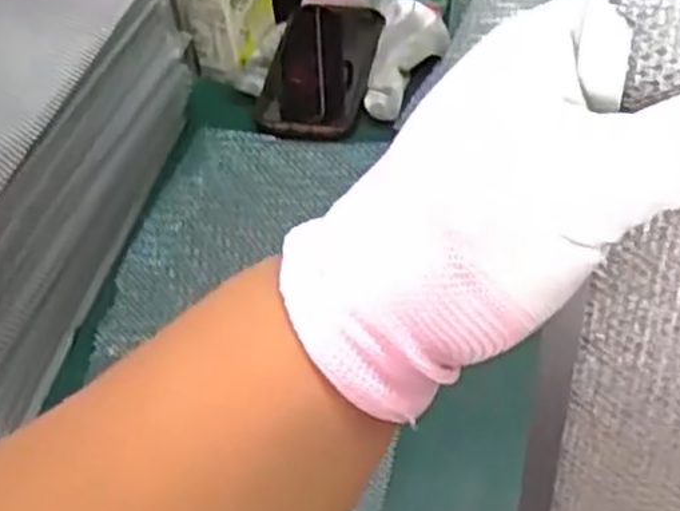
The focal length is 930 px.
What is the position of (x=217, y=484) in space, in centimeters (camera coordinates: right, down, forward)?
(-3.0, 5.5, 22.8)

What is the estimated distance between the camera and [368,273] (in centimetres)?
22.8

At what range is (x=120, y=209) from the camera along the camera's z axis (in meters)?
0.66

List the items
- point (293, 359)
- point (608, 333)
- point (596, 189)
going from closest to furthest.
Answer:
point (596, 189)
point (293, 359)
point (608, 333)

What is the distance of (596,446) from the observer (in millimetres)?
307

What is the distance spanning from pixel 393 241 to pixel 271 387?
0.05 metres

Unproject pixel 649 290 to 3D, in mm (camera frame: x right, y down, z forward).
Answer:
(87, 10, 260)

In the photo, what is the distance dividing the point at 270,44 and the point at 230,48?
0.137ft

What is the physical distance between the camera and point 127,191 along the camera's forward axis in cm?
66.9

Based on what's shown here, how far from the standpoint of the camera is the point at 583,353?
0.931 ft

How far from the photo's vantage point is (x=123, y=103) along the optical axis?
642mm

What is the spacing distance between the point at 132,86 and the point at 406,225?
47.0cm

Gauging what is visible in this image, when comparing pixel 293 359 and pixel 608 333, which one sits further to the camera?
pixel 608 333

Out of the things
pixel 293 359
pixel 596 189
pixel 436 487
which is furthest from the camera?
pixel 436 487

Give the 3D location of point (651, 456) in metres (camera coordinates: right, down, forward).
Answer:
(0.101, 0.065, 0.300)

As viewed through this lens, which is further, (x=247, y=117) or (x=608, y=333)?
(x=247, y=117)

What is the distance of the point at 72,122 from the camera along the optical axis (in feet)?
1.90

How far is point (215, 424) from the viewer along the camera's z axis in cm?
22.8

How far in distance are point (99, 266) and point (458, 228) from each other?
46.5cm

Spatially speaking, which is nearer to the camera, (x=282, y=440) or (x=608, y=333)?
(x=282, y=440)

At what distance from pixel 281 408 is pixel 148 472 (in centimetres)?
3.5

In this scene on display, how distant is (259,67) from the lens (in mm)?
783
